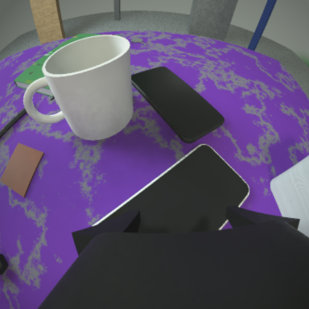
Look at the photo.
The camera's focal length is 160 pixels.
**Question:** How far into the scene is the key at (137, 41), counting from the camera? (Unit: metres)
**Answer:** 0.299 m or so.

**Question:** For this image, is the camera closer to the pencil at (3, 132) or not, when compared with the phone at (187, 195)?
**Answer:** No.

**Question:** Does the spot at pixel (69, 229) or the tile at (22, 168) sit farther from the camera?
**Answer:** It's the tile at (22, 168).

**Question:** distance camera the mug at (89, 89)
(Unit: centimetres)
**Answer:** 11.3 cm from the camera.

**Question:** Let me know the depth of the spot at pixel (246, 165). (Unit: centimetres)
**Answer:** Estimated at 16.3 cm.

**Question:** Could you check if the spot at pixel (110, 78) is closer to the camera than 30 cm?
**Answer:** Yes.

